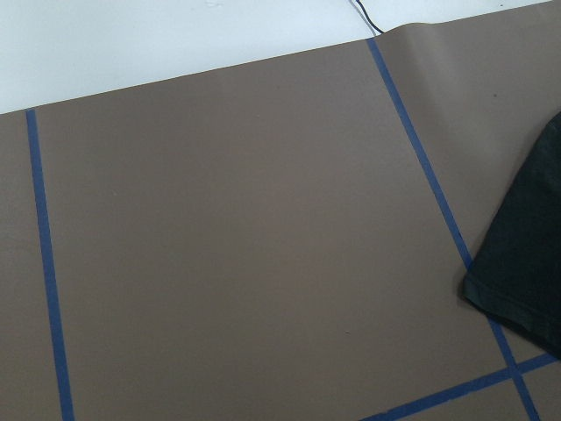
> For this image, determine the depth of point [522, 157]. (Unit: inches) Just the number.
18.2
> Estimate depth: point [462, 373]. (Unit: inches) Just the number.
15.1
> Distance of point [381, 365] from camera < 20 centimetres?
nope
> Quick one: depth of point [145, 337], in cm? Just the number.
37.4
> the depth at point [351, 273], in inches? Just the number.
16.0
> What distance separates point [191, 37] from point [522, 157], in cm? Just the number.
44.0
